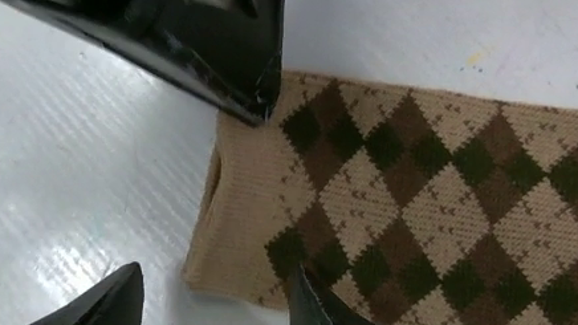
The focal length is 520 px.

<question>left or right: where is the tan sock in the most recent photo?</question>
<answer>right</answer>
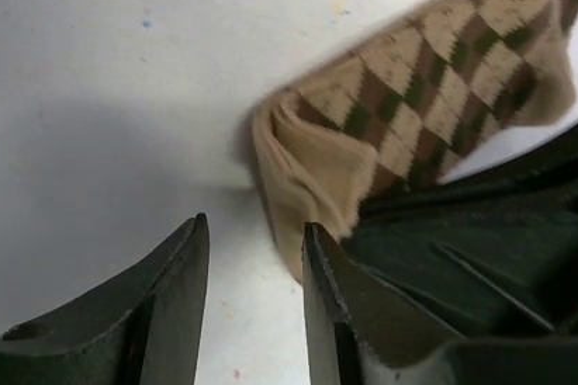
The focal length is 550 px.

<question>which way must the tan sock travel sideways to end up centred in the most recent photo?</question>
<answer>left</answer>
